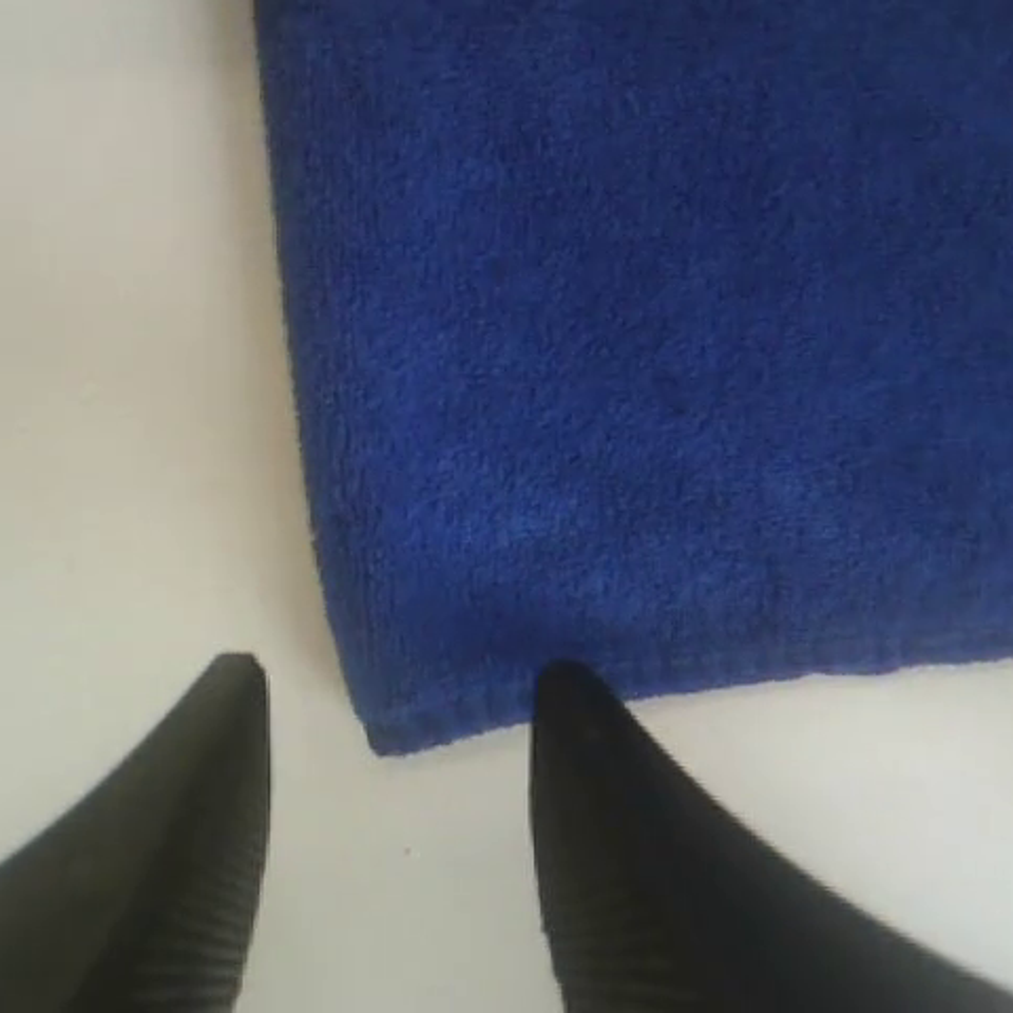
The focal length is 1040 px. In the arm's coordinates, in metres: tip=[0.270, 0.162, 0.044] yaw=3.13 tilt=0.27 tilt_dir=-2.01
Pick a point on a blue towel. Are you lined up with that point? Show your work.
Blue towel: at (682, 296)
Going straight down, the gripper lands at: (372, 667)
Offset right in the image ≈ 0.046 m
Offset up in the image ≈ 0.053 m
Image right, in the arm's axes = (cos(yaw), sin(yaw)) = (cos(3.13), sin(3.13)) = (-1.000, 0.012)
Image up, in the arm's axes = (-sin(yaw), cos(yaw)) = (-0.012, -1.000)
Move = offset right · image right + offset up · image up = 0.046 · (-1.000, 0.012) + 0.053 · (-0.012, -1.000) = (-0.047, -0.052) m
New position = tip + move = (0.270, 0.162) + (-0.047, -0.052) = (0.223, 0.110) m
Length of the move = √((-0.047)² + (-0.052)²) = 0.070 m
Lined up (within 0.02 m)? 0.070 ≥ 0.02, so no
